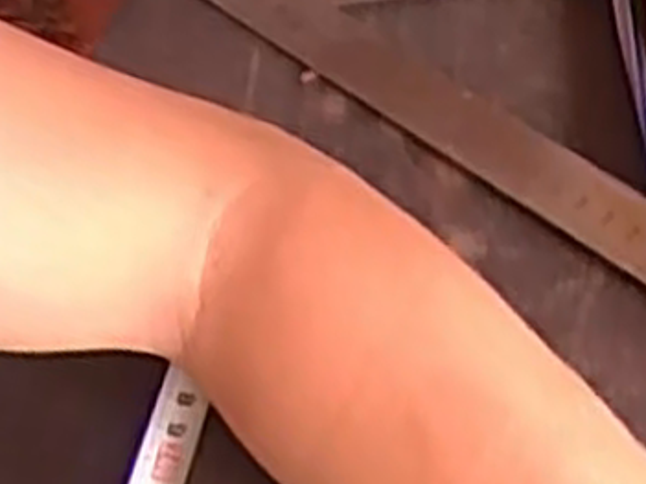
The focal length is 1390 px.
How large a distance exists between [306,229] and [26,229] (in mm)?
69

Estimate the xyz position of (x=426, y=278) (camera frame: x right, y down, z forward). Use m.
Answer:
(0.025, 0.009, 0.344)

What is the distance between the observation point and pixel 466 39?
485 mm

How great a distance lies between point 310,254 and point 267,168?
35 millimetres

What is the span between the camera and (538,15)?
484 millimetres

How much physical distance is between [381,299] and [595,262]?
10.8 cm

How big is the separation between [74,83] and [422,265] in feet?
0.32

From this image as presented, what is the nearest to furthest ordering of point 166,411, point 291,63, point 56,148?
point 56,148 → point 166,411 → point 291,63

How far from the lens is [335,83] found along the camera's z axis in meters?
0.47

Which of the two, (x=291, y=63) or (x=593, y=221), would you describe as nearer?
(x=593, y=221)

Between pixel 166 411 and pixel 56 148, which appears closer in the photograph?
pixel 56 148

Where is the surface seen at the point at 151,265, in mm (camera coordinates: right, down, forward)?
(-41, 6, 342)

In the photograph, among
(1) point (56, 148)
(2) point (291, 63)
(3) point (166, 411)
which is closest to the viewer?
(1) point (56, 148)

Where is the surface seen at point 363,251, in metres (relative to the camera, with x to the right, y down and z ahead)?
(0.010, 0.002, 0.346)

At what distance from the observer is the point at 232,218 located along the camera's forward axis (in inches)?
13.83

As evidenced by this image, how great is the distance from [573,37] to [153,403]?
189 millimetres

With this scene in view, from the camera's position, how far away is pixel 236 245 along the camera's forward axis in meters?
0.35

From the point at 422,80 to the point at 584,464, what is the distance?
17.6cm

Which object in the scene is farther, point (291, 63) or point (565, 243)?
point (291, 63)

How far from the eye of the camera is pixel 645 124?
0.43 metres

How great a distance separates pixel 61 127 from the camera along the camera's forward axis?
343 mm

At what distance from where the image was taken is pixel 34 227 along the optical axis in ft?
1.06

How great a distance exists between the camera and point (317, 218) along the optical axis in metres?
0.35
